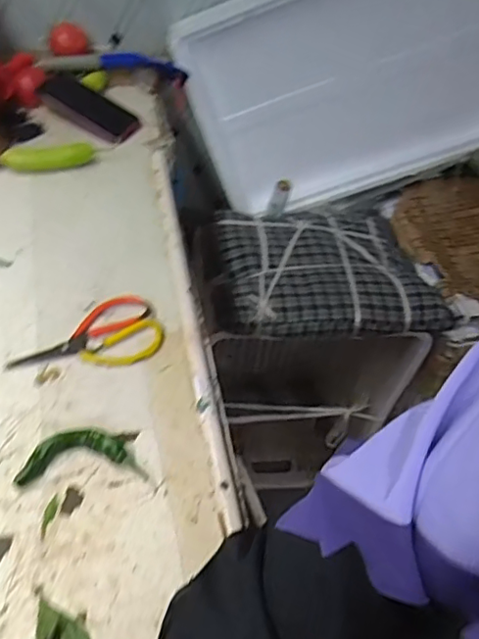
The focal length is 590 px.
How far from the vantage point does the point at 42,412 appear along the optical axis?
0.618 meters

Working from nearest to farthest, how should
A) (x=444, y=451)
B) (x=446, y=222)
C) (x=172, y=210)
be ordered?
(x=444, y=451)
(x=172, y=210)
(x=446, y=222)

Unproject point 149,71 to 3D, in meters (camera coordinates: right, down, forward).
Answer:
(-0.171, -0.472, 1.090)

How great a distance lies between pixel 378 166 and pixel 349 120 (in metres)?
0.125

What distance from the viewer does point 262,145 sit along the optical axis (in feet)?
4.297

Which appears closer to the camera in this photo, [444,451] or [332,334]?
[444,451]

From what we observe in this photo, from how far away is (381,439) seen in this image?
0.307 metres

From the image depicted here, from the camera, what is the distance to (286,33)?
1.203 metres

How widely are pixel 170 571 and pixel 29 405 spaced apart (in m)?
0.232

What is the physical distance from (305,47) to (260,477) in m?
0.987

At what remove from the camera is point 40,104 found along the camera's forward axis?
39.83 inches

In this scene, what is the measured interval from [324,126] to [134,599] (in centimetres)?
109.2

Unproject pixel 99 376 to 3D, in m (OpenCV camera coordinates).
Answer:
(-0.156, 0.063, 0.648)

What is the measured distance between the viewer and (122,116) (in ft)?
3.305

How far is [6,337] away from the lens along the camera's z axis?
673 mm

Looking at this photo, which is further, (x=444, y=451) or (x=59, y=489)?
(x=59, y=489)

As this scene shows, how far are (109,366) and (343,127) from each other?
913mm

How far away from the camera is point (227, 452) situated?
1.926 ft

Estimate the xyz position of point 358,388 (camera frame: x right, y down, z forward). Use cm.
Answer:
(32.5, 18.8, 163.4)

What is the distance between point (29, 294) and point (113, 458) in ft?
0.847

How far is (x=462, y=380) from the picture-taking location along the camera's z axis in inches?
11.11

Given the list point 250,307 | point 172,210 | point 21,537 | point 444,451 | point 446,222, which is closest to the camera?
point 444,451

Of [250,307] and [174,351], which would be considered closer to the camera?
[174,351]
